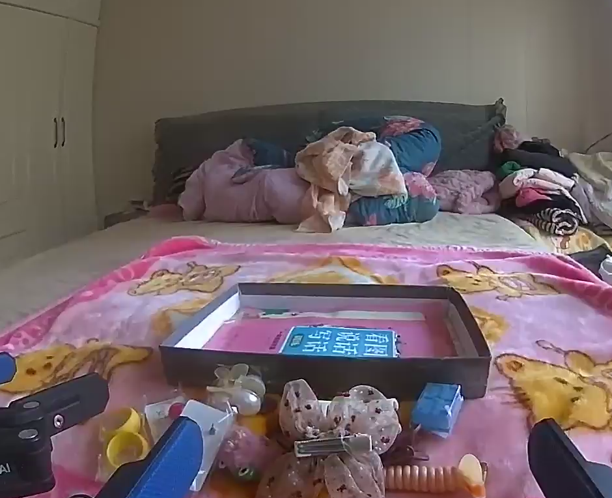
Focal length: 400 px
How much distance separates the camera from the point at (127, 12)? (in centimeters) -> I'd estimate 259.6 centimeters.
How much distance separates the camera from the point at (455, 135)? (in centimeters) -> I'd estimate 208.7 centimeters.
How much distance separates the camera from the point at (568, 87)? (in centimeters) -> I'd estimate 204.4 centimeters.
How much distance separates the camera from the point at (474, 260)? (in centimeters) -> I'd estimate 77.3 centimeters.
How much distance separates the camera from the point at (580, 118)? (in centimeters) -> I'd estimate 206.1 centimeters.
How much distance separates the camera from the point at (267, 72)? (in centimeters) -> I'd estimate 248.1 centimeters.
